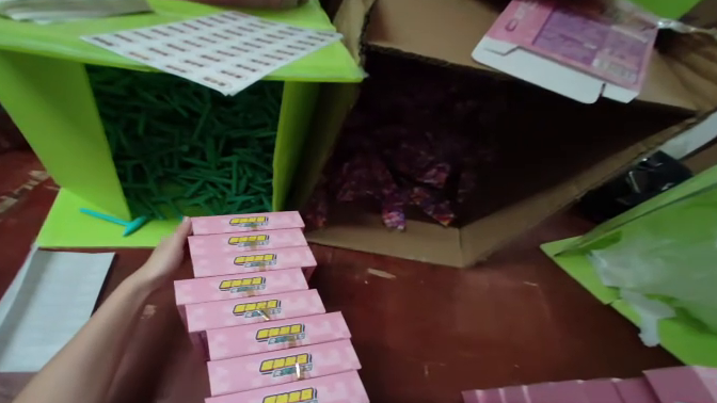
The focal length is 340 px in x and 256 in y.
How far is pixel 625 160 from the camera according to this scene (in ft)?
1.556

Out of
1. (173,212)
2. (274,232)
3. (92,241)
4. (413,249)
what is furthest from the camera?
(413,249)

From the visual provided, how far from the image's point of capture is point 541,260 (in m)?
0.766

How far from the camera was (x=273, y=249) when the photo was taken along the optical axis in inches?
14.22

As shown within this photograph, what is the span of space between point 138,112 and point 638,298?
41.36 inches

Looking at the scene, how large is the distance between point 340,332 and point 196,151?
55.2 centimetres

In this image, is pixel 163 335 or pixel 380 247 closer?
pixel 163 335

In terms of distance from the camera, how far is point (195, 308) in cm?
27.5

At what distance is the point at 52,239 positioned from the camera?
458mm

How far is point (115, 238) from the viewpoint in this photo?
0.490 m

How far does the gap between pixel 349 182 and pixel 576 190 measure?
14.02 inches

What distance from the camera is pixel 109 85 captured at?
57.3 cm

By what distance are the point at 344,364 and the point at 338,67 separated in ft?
1.188

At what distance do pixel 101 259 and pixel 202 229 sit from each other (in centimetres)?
24.7

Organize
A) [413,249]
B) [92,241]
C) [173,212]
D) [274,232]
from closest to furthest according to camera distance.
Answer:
[274,232] < [92,241] < [173,212] < [413,249]

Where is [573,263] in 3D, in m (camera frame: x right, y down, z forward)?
(0.448, 0.179, 0.790)

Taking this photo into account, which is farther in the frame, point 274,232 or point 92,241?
point 92,241

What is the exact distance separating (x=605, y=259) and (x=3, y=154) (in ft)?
4.041

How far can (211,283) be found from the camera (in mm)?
304

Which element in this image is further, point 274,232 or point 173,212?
point 173,212

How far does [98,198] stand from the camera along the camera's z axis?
50.0cm

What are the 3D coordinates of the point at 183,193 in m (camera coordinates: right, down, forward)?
(-0.324, -0.022, 0.604)

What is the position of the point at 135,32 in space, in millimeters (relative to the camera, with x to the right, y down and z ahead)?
(-208, -205, 334)
